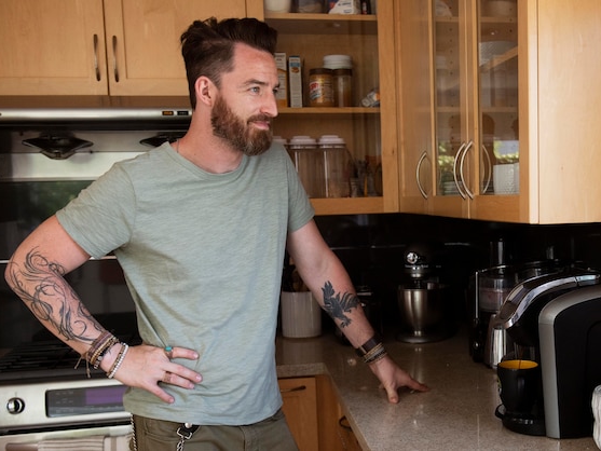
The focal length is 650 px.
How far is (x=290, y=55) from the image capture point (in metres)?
2.33

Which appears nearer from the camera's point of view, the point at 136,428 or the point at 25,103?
the point at 136,428

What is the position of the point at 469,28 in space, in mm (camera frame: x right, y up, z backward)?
(397, 462, -1527)

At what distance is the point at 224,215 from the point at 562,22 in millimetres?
825

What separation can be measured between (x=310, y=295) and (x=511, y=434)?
3.72 feet

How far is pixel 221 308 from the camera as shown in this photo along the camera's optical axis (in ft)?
4.95

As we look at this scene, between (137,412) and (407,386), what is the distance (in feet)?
2.15

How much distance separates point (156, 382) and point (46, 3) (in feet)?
4.49

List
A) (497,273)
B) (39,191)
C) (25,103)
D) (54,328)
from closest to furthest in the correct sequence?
1. (54,328)
2. (497,273)
3. (25,103)
4. (39,191)

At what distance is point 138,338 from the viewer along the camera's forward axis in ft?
7.85

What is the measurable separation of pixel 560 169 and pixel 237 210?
0.72 m

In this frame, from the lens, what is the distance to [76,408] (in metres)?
1.99

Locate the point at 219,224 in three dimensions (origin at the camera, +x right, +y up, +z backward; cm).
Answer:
(-19, 0, -153)

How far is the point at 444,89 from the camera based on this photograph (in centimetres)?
176

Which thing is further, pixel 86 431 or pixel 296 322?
pixel 296 322

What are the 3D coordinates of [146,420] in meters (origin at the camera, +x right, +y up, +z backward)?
(-0.36, -0.45, -1.51)

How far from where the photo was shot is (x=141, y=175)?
149cm

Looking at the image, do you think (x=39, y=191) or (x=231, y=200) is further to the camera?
(x=39, y=191)

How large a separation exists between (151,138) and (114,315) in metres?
0.71

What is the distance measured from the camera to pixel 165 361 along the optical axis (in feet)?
4.69

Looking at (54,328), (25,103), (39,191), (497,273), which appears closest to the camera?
(54,328)

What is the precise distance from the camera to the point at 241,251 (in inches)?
60.8

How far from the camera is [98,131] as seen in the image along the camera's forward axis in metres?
2.27
